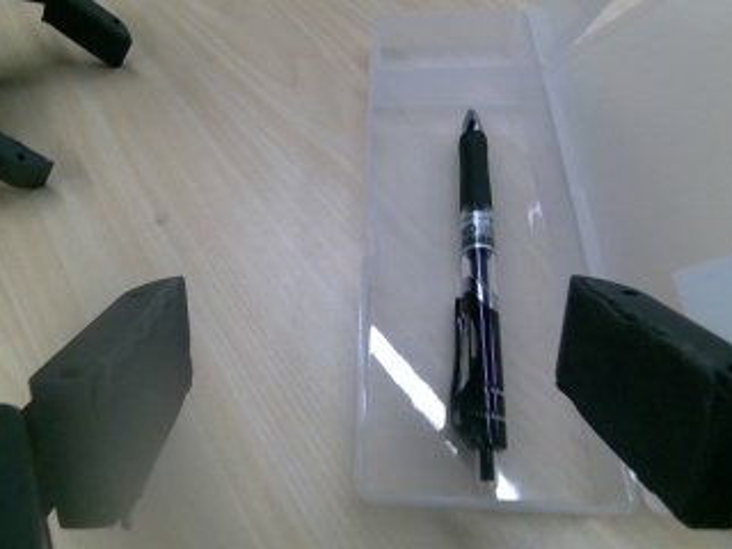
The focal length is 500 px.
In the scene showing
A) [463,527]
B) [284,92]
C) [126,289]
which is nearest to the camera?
[463,527]

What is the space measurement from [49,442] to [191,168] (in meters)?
0.171

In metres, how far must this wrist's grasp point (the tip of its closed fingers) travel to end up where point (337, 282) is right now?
0.072

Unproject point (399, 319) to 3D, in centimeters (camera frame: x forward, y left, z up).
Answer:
(17.5, -1.1, -1.6)

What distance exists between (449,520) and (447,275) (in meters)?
0.081

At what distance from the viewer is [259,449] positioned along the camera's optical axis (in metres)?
0.153

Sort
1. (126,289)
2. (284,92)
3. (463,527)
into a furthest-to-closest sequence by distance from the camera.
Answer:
(284,92)
(126,289)
(463,527)

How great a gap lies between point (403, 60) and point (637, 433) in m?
0.213

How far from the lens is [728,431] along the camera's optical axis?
0.067 metres

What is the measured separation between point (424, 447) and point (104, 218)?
156 millimetres

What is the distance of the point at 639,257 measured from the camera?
18.7cm

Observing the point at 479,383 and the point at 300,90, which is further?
the point at 300,90

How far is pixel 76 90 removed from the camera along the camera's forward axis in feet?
0.800

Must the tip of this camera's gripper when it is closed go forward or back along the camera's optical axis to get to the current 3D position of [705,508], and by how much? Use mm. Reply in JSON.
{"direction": "back", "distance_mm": 42}

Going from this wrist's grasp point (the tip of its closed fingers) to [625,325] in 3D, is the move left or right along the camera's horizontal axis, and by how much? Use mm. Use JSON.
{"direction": "right", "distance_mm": 40}

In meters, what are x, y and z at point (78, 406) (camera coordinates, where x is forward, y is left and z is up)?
(0.060, 0.036, -0.017)

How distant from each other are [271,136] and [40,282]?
4.47 inches

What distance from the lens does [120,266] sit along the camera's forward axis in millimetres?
188

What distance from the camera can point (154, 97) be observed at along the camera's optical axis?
0.239m

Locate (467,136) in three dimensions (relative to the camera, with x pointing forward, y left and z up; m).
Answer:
(0.207, -0.041, 0.057)

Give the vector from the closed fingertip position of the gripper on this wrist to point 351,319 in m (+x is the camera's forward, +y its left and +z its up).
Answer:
(0.063, 0.006, -0.009)

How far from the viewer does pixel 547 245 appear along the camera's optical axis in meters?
0.190

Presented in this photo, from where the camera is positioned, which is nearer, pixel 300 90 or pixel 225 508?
pixel 225 508

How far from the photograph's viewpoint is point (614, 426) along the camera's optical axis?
0.085 meters

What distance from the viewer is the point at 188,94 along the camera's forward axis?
239mm

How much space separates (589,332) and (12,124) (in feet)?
0.884

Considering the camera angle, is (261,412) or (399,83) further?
(399,83)
